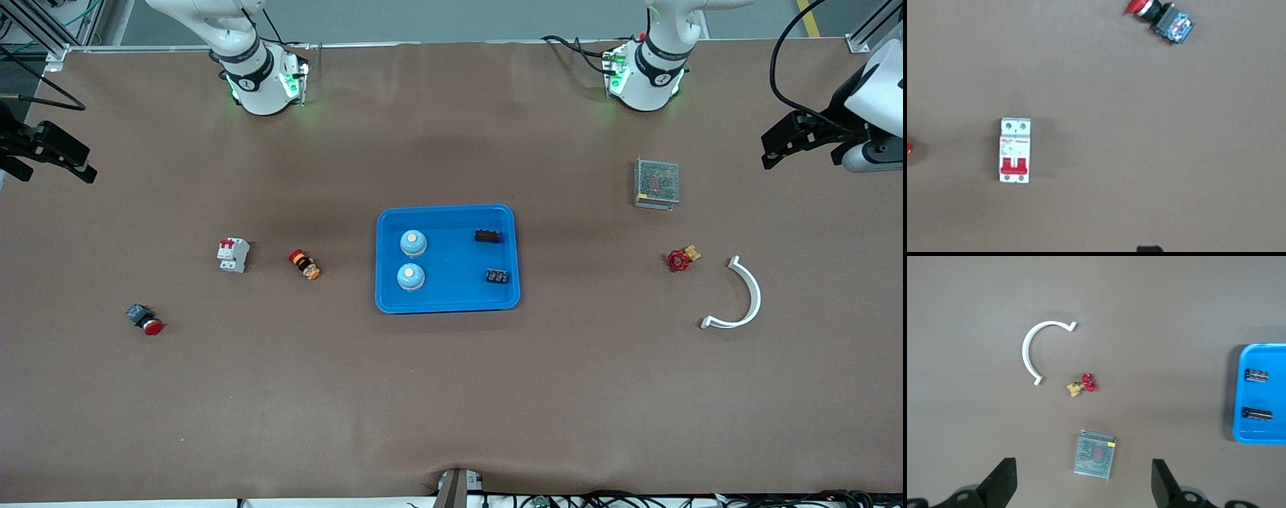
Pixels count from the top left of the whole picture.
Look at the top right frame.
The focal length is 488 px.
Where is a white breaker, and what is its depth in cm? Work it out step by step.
Pixel: (1017, 149)
Endpoints: (1014, 118), (1014, 182)
Size in the image = 182 - 118 = 64 px
Actual size ≈ 7.7 cm
Distance = focal length × actual size / size in the image = 488 × 7.7 / 64 = 58.7 cm
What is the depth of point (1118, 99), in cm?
62.9
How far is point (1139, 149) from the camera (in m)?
0.633
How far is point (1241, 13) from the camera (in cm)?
62.0
